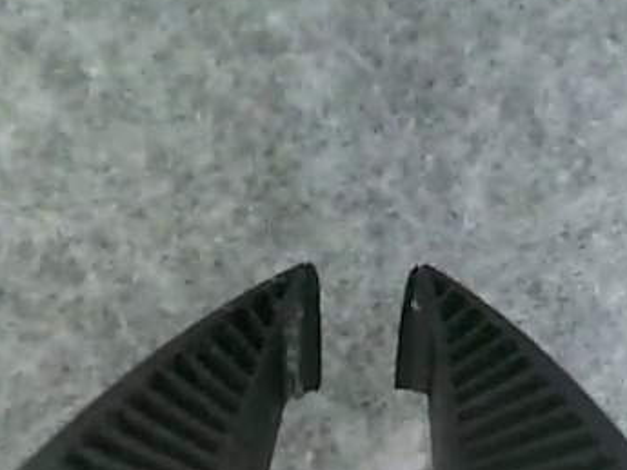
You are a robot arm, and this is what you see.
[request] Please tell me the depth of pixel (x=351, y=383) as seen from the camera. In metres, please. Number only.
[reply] 0.133
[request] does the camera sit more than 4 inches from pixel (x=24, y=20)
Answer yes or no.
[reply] yes
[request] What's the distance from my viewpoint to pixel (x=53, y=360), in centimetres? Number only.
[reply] 13.2
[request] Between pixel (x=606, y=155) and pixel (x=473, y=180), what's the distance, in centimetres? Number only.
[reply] 2.1
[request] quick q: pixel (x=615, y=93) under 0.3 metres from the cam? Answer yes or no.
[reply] yes
